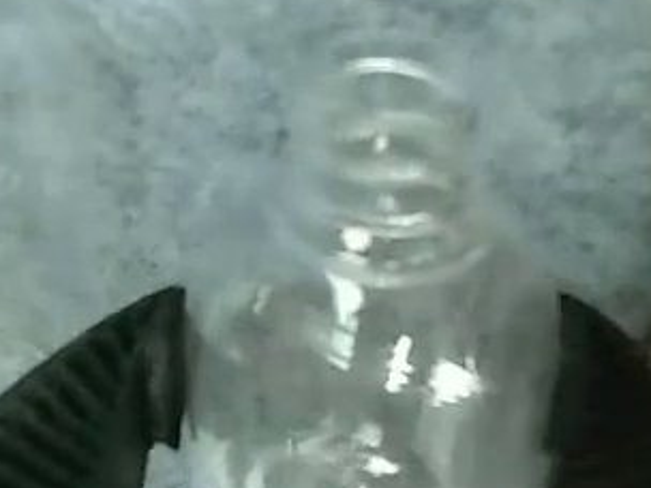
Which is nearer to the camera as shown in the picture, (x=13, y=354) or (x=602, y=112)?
(x=602, y=112)

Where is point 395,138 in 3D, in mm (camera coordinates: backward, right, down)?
(-117, 8, -13)

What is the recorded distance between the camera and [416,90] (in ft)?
0.369

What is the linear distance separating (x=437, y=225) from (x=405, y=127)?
0.041 feet

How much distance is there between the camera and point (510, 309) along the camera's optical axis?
0.122 m

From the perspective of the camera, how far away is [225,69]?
0.113 m

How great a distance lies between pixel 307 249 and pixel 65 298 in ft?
0.134

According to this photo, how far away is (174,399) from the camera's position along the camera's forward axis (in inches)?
4.72

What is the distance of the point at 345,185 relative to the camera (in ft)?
0.389

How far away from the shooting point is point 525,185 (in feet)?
0.392

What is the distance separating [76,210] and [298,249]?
32 millimetres

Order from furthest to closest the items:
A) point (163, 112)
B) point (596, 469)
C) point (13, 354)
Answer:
1. point (13, 354)
2. point (163, 112)
3. point (596, 469)

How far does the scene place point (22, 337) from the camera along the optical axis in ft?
0.474

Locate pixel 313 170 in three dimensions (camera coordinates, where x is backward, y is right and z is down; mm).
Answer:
(-120, -1, -9)

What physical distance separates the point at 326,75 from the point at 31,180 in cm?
4.3

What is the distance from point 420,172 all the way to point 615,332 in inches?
1.18

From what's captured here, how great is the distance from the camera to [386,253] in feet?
0.384

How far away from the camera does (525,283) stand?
122 millimetres

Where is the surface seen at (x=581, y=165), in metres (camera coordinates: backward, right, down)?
(-0.117, 0.031, -0.009)

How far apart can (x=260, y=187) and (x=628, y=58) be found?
0.046 meters

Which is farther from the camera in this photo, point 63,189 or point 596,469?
point 63,189

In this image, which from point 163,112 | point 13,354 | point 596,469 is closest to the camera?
point 596,469

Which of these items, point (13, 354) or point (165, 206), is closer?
point (165, 206)
